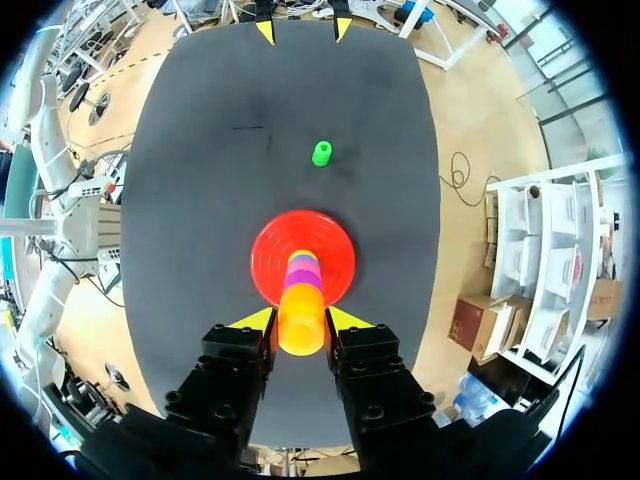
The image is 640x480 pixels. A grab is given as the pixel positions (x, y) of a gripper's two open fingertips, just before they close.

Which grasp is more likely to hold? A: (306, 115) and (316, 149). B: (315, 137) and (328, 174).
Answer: B

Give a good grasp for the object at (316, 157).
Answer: [[308, 152], [335, 159]]

